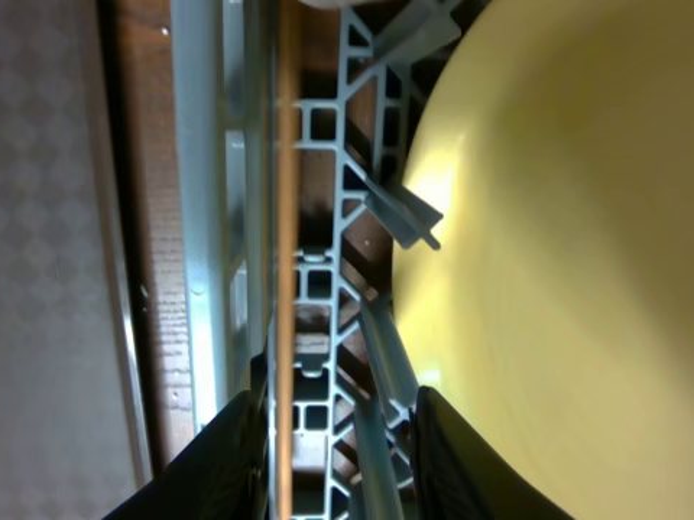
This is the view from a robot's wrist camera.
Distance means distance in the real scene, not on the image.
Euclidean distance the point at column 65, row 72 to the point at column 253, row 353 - 5.4 inches
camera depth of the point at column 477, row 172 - 6.9 inches
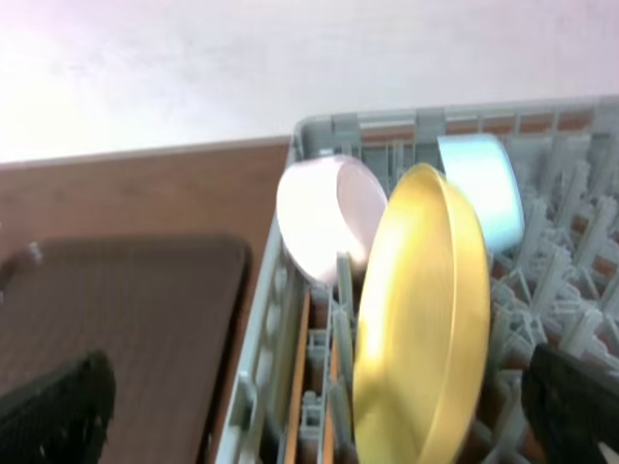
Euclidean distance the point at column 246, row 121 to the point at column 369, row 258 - 14.9 inches
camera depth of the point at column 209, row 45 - 22.1 inches
